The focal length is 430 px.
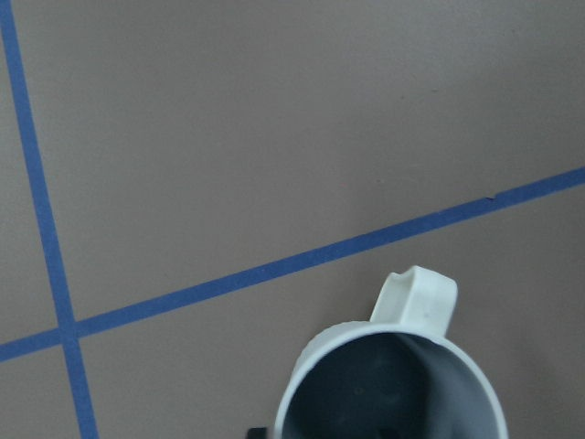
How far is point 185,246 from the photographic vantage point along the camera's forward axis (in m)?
0.262

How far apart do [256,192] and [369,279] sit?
8.8 cm

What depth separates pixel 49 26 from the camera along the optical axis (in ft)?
0.943

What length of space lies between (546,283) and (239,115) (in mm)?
215

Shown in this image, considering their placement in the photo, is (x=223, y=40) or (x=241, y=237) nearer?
(x=241, y=237)

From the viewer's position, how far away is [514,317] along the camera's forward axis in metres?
0.252

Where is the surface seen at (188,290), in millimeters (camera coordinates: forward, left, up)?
(257, 63, -41)

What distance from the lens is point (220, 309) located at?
255 millimetres

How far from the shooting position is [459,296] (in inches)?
10.03

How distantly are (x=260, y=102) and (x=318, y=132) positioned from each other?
42 mm

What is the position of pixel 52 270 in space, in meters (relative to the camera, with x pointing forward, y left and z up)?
(0.260, 0.147, -0.030)

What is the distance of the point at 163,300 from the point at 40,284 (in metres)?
0.077

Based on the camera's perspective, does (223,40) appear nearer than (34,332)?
No

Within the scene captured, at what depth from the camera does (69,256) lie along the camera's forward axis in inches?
10.33

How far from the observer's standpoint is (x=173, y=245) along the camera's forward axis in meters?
0.262

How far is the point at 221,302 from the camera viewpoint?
256 mm

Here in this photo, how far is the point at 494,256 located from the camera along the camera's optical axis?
25.8 cm

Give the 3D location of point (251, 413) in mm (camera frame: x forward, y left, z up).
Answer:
(246, 24, -111)

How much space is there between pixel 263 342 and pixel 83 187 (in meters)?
0.149

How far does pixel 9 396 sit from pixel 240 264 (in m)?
0.156

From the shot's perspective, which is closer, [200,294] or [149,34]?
[200,294]
